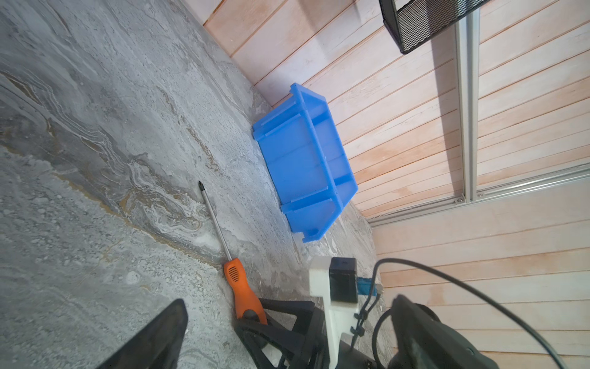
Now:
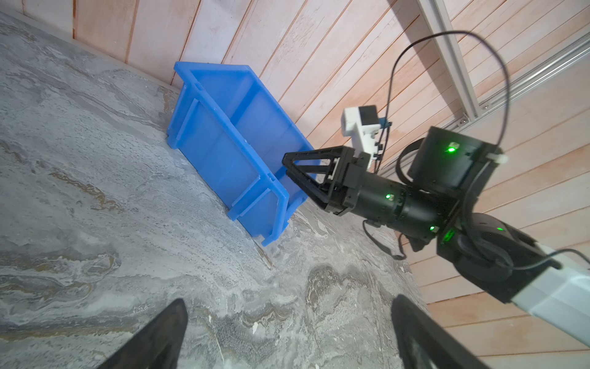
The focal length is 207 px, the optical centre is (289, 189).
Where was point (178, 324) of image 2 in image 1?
on the gripper
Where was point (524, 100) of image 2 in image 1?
[510, 200]
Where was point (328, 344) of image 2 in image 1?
hidden
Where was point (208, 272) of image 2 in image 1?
[263, 247]
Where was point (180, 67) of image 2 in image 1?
[296, 87]
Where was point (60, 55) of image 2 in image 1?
[200, 39]
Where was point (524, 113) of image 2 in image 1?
[508, 211]
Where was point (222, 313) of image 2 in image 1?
[267, 282]
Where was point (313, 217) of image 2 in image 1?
[329, 235]
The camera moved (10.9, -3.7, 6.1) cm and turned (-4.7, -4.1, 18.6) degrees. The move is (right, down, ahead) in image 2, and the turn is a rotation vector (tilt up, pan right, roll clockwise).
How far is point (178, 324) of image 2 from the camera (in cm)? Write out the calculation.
In image 1: it moves with the camera, so can't triangulate
Depth ≈ 8.5 cm
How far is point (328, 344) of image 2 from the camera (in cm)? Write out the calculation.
In image 1: hidden, so can't triangulate
Depth ≈ 32.8 cm
